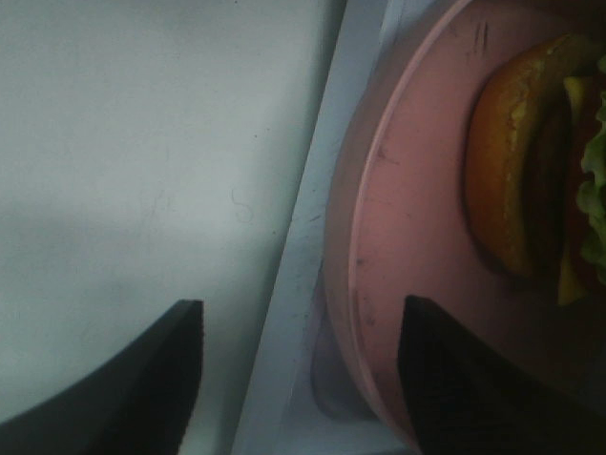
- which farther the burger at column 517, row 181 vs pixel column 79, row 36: the burger at column 517, row 181
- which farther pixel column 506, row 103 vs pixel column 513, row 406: pixel column 506, row 103
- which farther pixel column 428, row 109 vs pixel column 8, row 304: pixel column 428, row 109
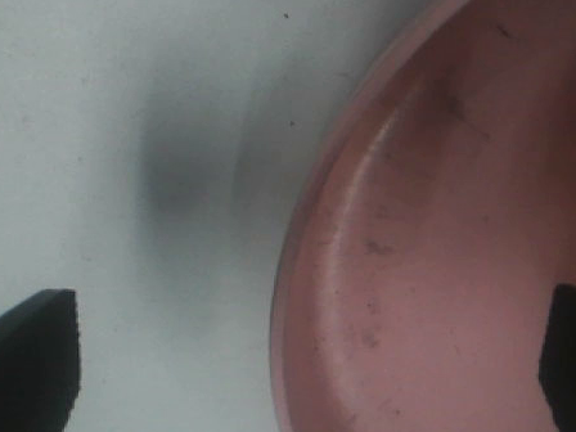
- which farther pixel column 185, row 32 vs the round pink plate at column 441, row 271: the round pink plate at column 441, row 271
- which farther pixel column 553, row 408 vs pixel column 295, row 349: pixel column 295, row 349
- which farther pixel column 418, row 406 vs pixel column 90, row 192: pixel column 418, row 406
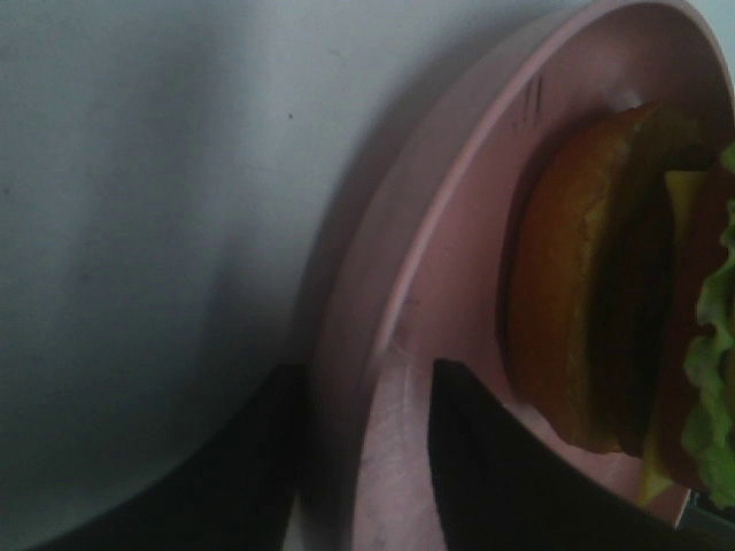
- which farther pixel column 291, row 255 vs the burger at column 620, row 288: the burger at column 620, row 288
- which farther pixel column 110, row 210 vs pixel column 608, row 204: pixel column 608, row 204
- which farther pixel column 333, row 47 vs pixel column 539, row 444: pixel column 333, row 47
